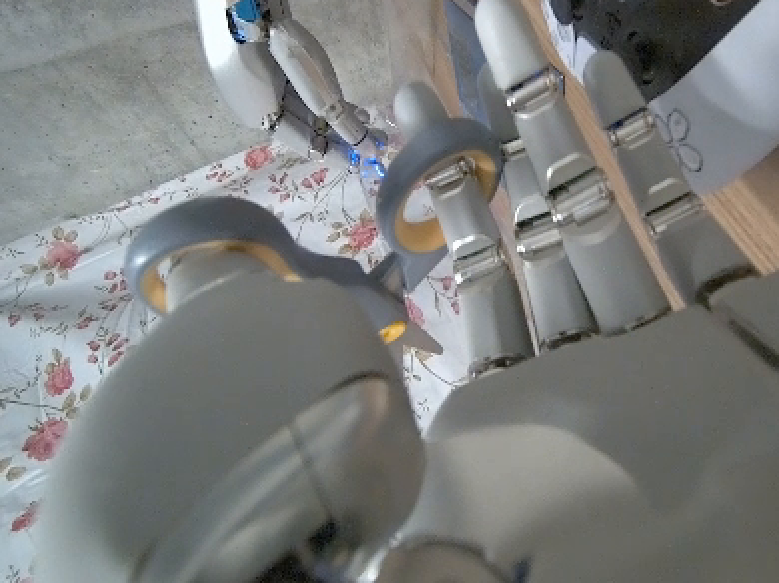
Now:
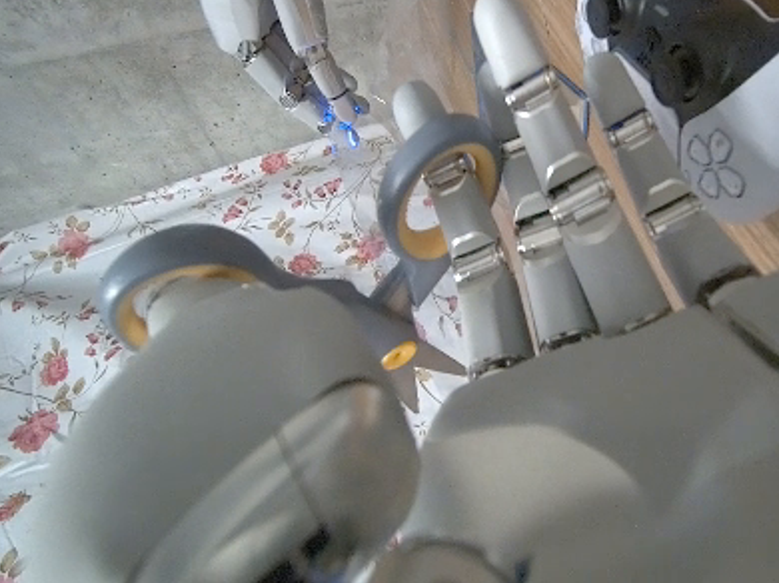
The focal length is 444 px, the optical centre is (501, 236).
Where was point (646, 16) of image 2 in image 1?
[605, 2]
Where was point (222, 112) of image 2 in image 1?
[200, 110]
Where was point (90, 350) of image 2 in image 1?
[93, 358]
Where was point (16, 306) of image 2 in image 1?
[13, 320]
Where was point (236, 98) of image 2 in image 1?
[213, 94]
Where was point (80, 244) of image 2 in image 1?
[70, 254]
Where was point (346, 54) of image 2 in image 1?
[321, 40]
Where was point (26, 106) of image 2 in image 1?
out of view
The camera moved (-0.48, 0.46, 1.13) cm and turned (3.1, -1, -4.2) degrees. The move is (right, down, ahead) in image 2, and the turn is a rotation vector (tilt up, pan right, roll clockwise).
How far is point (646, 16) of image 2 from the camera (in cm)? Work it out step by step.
Match in image 1: (605, 2)
Lens distortion: small, but non-square pixels can throw off triangulation
Depth ~ 17.3 cm
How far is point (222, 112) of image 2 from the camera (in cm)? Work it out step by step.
Match in image 1: (200, 110)
Lens distortion: small, but non-square pixels can throw off triangulation
Depth ~ 98.0 cm
